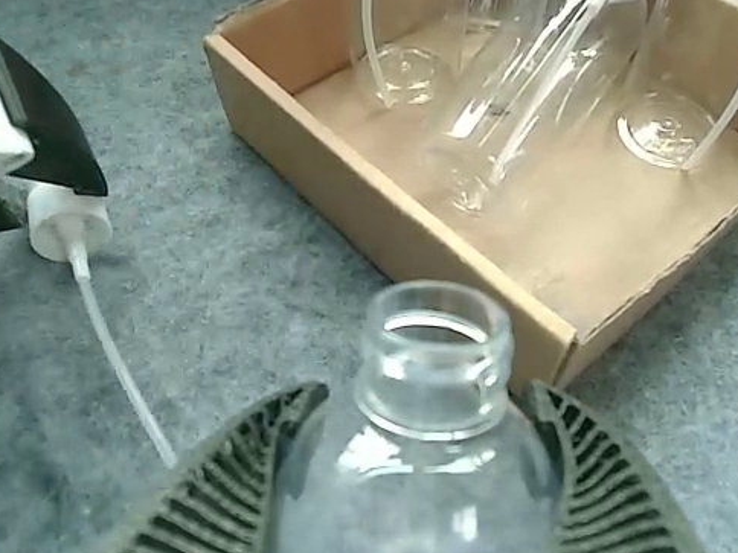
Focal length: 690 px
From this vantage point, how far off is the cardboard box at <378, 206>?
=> It's 0.192 m away.
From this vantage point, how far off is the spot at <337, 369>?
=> It's 0.204 m away.
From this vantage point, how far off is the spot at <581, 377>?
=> It's 0.202 m away.
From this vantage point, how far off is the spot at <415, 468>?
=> It's 0.105 m away.
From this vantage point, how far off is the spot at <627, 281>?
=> It's 0.217 m away.
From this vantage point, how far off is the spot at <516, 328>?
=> It's 0.171 m away.
